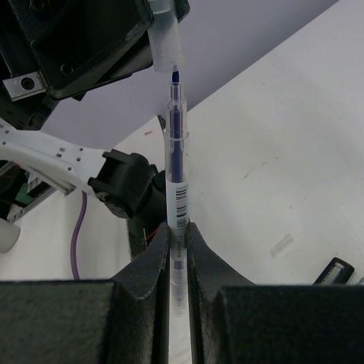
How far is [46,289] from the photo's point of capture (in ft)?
0.11

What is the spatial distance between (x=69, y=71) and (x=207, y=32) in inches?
21.77

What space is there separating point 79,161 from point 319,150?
34.7 cm

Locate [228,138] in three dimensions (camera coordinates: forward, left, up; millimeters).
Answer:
(549, -86, 80)

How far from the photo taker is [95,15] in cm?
10.6

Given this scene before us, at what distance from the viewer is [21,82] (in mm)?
149

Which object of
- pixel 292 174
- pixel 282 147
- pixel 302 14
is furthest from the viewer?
pixel 302 14

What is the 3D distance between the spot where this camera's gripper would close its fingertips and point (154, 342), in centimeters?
9.3

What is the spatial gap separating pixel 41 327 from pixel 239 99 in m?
0.60

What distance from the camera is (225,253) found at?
421 millimetres

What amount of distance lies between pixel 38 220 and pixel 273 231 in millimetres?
646

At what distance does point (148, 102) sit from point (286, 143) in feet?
1.18

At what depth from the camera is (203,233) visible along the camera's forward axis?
46.3cm

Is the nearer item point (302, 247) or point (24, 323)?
point (24, 323)

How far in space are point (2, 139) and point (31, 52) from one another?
34.5 cm

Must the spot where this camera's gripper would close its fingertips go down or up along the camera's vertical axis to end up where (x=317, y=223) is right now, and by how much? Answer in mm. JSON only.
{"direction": "down", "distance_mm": 31}

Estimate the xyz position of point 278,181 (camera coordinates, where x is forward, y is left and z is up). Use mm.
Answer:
(437, -142, 2)

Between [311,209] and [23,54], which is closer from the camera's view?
[23,54]

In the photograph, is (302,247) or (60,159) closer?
(302,247)

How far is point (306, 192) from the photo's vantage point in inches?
15.76

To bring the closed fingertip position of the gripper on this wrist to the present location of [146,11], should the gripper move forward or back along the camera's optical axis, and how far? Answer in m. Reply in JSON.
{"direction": "back", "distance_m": 0.065}

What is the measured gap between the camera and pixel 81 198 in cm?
72.6

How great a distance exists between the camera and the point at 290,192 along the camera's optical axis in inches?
16.31

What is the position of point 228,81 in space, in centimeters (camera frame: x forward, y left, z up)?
(69.8, -10.7, 23.4)

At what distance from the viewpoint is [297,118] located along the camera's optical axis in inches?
18.88

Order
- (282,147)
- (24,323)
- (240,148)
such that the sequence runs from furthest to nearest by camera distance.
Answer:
1. (240,148)
2. (282,147)
3. (24,323)

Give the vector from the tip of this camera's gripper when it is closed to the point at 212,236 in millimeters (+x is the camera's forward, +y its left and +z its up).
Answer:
(301, -47, -62)
